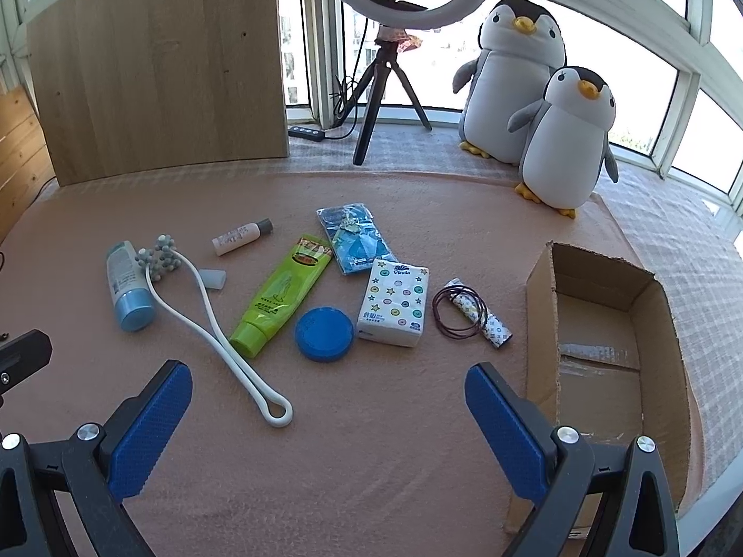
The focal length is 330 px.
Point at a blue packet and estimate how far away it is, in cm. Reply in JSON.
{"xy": [356, 240], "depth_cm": 35.2}
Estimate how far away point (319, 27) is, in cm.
41.3
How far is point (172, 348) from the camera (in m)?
0.283
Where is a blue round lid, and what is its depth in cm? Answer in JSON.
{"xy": [324, 332], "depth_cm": 27.5}
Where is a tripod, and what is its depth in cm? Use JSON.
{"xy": [383, 64], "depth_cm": 40.9}
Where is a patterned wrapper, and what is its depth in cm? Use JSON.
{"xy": [494, 330], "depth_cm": 26.6}
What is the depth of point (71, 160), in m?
0.498
